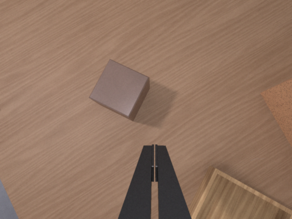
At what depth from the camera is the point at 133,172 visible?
0.220 metres

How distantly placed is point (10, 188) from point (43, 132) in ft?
0.236

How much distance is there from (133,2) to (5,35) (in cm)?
17.0

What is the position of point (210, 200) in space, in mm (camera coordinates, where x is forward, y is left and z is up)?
(211, -69, -98)

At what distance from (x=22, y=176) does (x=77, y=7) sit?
218 millimetres

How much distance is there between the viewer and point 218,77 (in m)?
0.234

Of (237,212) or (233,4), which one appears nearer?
(237,212)

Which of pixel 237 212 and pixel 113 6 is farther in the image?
pixel 113 6

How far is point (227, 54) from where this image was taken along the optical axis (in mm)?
238

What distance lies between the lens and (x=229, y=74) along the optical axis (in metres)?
0.234

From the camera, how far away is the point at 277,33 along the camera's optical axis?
240 millimetres

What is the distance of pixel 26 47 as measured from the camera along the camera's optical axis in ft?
0.813

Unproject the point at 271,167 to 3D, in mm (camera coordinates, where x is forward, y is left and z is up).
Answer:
(216, -140, -64)

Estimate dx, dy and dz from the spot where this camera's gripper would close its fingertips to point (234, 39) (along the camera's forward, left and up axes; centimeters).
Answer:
(9.7, -10.2, 11.8)

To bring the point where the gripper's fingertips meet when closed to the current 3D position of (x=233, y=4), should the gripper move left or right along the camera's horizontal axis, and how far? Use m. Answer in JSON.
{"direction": "right", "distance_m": 0.105}

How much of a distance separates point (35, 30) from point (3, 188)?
1167mm

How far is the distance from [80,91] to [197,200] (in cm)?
17.9

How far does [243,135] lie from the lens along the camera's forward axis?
0.730 ft

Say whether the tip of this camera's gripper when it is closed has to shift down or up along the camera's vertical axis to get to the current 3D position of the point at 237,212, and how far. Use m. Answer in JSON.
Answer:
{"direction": "down", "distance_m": 0.079}

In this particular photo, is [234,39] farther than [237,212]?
Yes

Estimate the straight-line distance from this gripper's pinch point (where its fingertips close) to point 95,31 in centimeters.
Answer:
18.2

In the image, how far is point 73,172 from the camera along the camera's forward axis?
22.3cm

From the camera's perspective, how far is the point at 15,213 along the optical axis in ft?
3.431

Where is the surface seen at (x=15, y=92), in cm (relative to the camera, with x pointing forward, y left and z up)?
(23.9, 16.1, 2.1)

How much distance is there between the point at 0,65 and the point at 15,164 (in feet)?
0.411
